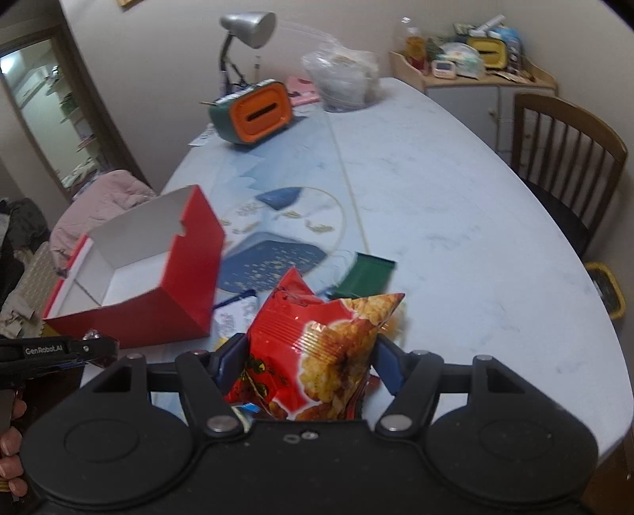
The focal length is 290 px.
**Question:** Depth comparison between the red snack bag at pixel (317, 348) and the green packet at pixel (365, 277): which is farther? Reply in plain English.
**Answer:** Of the two, the red snack bag at pixel (317, 348) and the green packet at pixel (365, 277), the farther is the green packet.

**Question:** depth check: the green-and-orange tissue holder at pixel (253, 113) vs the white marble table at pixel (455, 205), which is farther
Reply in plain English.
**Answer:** Between the green-and-orange tissue holder at pixel (253, 113) and the white marble table at pixel (455, 205), the more distant from the lens is the green-and-orange tissue holder.

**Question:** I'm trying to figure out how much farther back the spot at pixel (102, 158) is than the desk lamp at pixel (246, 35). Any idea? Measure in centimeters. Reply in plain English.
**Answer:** The depth gap between the desk lamp at pixel (246, 35) and the farther spot at pixel (102, 158) is 173.2 cm.

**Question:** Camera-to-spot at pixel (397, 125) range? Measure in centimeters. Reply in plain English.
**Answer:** The distance from the camera to the spot at pixel (397, 125) is 61.4 cm.

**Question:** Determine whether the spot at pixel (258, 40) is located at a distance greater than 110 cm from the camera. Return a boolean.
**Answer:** False

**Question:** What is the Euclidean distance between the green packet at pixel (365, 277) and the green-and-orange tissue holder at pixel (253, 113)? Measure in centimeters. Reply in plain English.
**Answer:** From the green packet at pixel (365, 277) to the green-and-orange tissue holder at pixel (253, 113) it is 55.8 cm.

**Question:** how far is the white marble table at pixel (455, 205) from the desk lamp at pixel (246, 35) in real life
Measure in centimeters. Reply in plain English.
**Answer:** Measured point to point, the desk lamp at pixel (246, 35) and the white marble table at pixel (455, 205) are 76.5 cm apart.

